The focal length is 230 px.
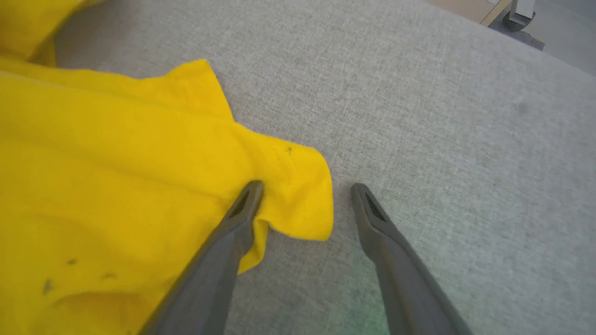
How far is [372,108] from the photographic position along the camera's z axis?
0.378ft

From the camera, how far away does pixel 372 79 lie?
0.119m

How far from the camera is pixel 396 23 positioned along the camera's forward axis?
0.128m
